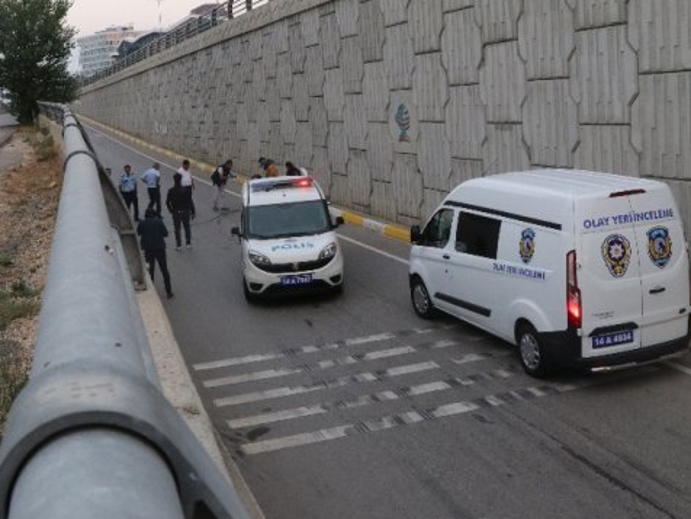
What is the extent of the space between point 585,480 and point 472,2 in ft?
39.9

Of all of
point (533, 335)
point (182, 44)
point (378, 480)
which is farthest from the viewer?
point (182, 44)

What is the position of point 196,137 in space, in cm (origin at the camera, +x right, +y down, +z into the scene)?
(-772, -633, 4468)

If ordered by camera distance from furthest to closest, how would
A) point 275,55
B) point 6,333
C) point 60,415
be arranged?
point 275,55 → point 6,333 → point 60,415

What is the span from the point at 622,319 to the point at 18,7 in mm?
70543

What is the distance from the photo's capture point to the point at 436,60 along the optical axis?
19.2m

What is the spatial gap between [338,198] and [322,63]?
4.09 meters

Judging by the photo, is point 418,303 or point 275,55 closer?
point 418,303

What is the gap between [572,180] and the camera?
10609 mm

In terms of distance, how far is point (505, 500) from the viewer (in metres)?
7.23

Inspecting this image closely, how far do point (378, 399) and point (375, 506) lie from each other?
2629 millimetres

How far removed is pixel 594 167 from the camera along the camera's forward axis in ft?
46.0

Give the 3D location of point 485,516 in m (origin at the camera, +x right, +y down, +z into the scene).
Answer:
(1.13, 2.07, 6.99)

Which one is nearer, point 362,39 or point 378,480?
point 378,480

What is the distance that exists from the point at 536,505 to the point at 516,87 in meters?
10.5

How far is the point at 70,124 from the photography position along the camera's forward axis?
1455 centimetres

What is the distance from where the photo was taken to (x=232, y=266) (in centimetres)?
1809

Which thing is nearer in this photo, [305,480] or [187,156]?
[305,480]

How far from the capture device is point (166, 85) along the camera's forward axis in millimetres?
52780

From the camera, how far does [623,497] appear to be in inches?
281

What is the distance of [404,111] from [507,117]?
4.86m

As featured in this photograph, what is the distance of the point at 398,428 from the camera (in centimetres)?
898

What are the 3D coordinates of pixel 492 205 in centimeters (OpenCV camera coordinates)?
(193, -70, 1125)
